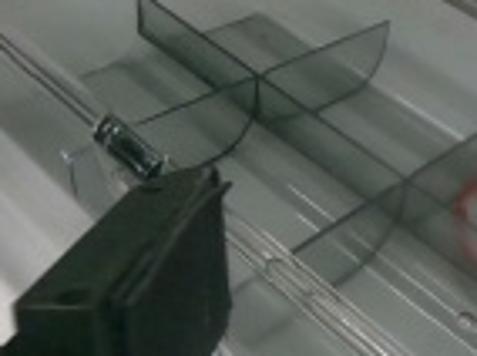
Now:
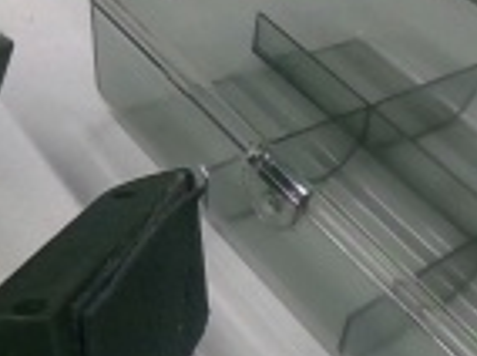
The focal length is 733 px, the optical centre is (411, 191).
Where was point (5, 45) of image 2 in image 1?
moved
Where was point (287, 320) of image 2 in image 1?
hidden
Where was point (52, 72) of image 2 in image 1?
out of view
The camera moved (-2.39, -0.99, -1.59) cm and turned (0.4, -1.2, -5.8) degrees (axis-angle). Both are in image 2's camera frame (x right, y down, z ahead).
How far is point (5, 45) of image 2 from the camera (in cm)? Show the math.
In image 1: it moved, so can't triangulate
Depth ≈ 11.8 cm
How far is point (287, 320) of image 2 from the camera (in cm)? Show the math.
In image 1: hidden, so can't triangulate
Depth ≈ 19.8 cm
